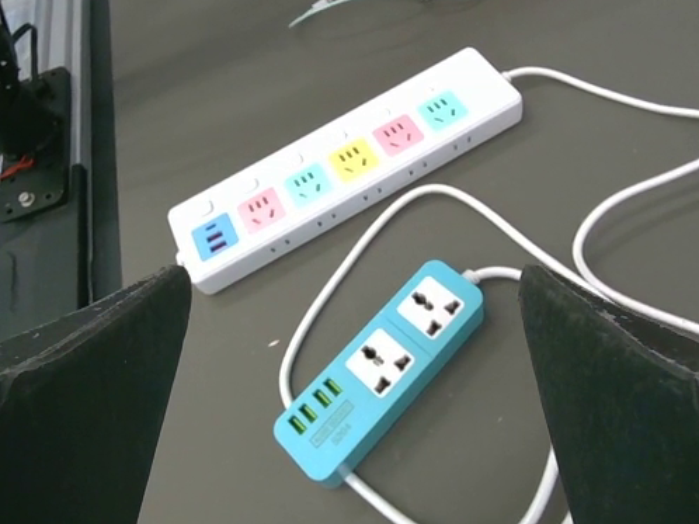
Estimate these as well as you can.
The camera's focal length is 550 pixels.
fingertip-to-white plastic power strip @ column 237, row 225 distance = 30.5 centimeters
